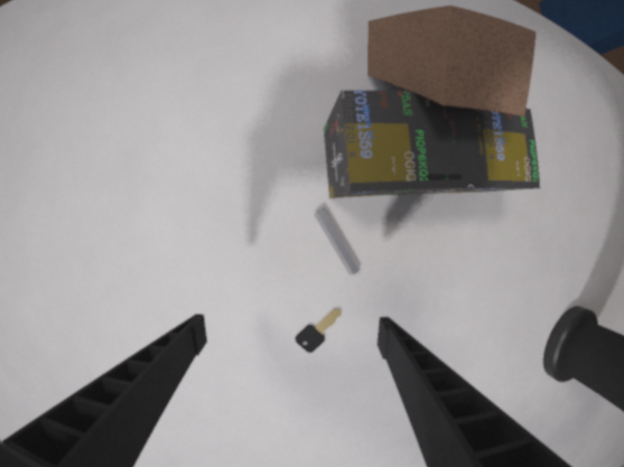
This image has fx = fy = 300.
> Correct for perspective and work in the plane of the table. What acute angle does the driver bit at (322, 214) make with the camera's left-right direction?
Roughly 59 deg.
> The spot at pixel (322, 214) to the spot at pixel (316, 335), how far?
Roughly 90 millimeters.
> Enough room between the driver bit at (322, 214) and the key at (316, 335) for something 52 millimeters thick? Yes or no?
No.
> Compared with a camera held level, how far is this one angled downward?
Roughly 84 deg.
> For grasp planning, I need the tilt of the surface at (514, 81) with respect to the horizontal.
Roughly 30 deg.
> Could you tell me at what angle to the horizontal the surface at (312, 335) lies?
Roughly 1 deg.
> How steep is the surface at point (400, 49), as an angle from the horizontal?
Roughly 90 deg.
